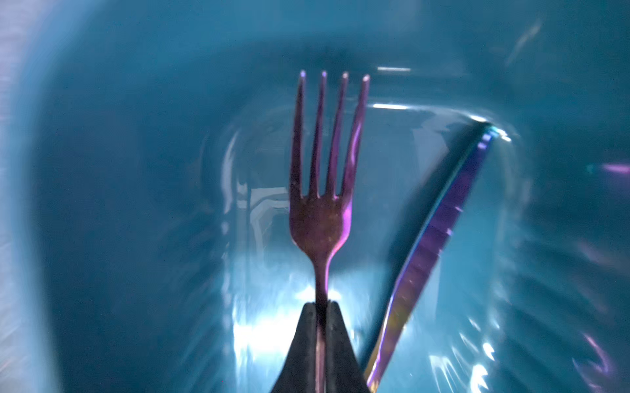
I need to know if the point at (382,296) is closer than 7 centimetres to the camera.
Nope
Please determine how far apart the point at (448,120) and the point at (259,309) are.
Around 11.9 centimetres
What's the length of the vector from the point at (382,296) to the point at (258,232)?
Around 6.8 centimetres
Is the point at (258,232) at less than 17 centimetres from the camera?
Yep
How far away does the point at (220,223) sit from the point where this was shot?
Around 9.9 centimetres
Measure how much further back the point at (454,349) is relative to the point at (359,92).
Around 3.1 centimetres
In this image, is the point at (448,120) over 3.8 centimetres away from the camera?
Yep
Please tell me the depth of the point at (259,309) as seen from the camera.
Around 11.0 centimetres
